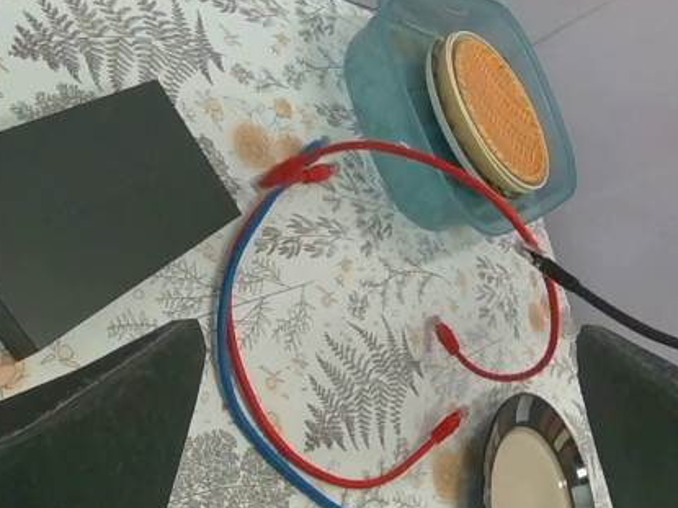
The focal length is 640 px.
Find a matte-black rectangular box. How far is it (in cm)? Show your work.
Position in the image: (53, 213)
Edges: (15, 127), (125, 292)
Size in the image = √((125 - 15)² + (292 - 127)²) = 198 px
Actual size ≈ 9.8 cm
Depth = focal length × actual size / size in the image = 640 × 9.8 / 198 = 31.7 cm
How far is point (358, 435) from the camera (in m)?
0.477
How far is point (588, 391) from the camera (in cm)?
14.0
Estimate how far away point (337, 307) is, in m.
0.501
